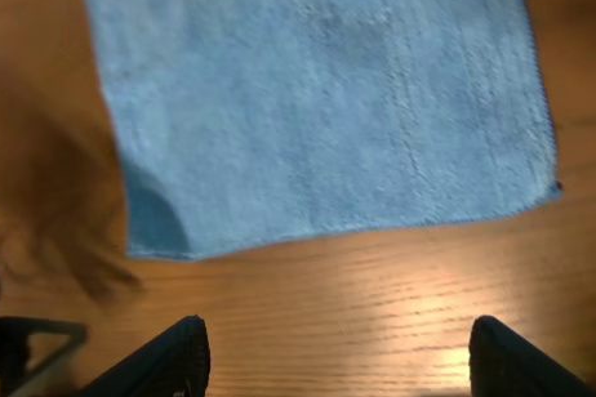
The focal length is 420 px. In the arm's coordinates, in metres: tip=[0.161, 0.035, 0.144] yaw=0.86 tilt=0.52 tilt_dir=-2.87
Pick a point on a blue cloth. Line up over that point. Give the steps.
Blue cloth: pixel (325, 93)
Where the gripper would land: (454, 220)
Offset right in the picture ≈ -0.080 m
Offset up in the picture ≈ 0.071 m
Picture right, in the arm's axes = (cos(yaw), sin(yaw)) = (cos(0.86), sin(0.86)) = (0.652, 0.758)
Picture up, in the arm's axes = (-sin(yaw), cos(yaw)) = (-0.758, 0.652)
Move = offset right × picture right + offset up × picture up = -0.080 × (0.652, 0.758) + 0.071 × (-0.758, 0.652) = (-0.106, -0.014) m
Goal = tip + move = (0.161, 0.035) + (-0.106, -0.014) = (0.055, 0.021) m
Length of the move = √((-0.106)² + (-0.014)²) = 0.107 m
Lined up before moving (within 0.02 m)? 0.107 ≥ 0.02, so no
